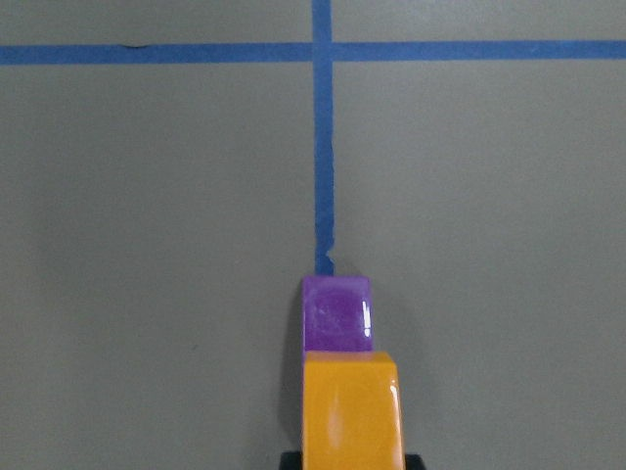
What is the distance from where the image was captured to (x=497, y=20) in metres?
0.233

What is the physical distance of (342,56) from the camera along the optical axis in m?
0.232

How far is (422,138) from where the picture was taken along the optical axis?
23.1 cm

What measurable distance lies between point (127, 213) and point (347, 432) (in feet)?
0.486

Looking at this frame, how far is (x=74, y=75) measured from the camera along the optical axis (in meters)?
0.230

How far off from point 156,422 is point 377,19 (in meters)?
0.232

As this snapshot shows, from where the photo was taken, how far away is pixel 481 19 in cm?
23.3

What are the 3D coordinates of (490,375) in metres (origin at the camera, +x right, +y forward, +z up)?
(0.088, 0.227, -0.071)

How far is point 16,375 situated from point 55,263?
59mm

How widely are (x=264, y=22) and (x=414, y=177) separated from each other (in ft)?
0.363

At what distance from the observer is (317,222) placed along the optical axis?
0.751ft

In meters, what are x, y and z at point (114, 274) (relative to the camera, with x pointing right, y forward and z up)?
(-0.100, 0.227, -0.021)

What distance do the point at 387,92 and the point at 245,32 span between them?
0.079 meters

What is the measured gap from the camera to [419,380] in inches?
8.92

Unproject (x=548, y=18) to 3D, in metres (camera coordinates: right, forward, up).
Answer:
(0.121, 0.233, 0.111)

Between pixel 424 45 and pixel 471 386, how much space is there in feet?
0.573

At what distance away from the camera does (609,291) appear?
22.9cm

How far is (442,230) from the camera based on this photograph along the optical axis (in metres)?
0.229
